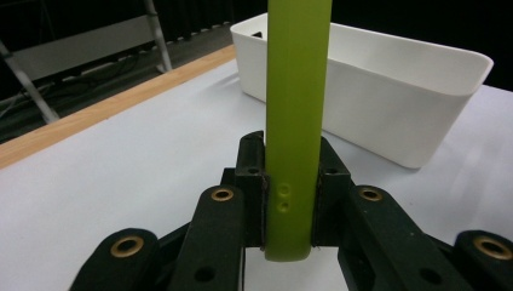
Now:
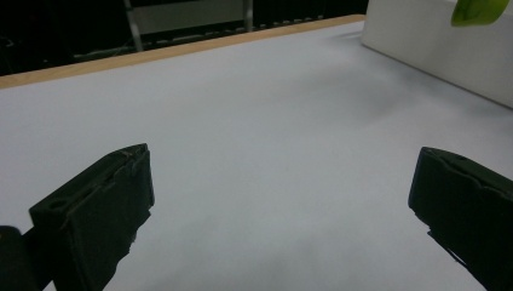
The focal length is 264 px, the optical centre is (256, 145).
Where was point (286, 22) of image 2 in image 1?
[204, 30]
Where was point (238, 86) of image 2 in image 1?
[75, 213]
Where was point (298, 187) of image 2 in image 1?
out of view
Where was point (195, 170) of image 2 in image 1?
out of view
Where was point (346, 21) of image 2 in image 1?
[234, 53]
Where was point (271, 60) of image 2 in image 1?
[130, 146]
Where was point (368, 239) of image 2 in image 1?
out of view
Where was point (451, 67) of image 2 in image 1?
[333, 120]
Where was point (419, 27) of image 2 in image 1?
hidden
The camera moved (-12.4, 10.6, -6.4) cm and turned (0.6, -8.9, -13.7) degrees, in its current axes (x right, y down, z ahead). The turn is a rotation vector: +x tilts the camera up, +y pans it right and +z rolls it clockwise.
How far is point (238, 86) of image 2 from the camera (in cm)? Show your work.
Match in image 1: (75, 213)
Lens distortion: small
Corrected for the turn = (75, 213) rotated by (-0.6, 8.9, 13.7) degrees = (119, 173)
Parallax in x = 119 - 238 = -119 px
Pixels from centre = 119 - 256 = -137 px
Depth = (focal length * move right - pixels from centre * move ahead) / parallax = (264 * (-12.4) - (-137) * (-6.4)) / (-119) = (-3273.6 - 876.8) / (-119) = -4150.4 / (-119) = 34.9 cm
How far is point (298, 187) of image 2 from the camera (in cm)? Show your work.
Match in image 1: out of view, so can't triangulate
Estimated depth: about 21.8 cm
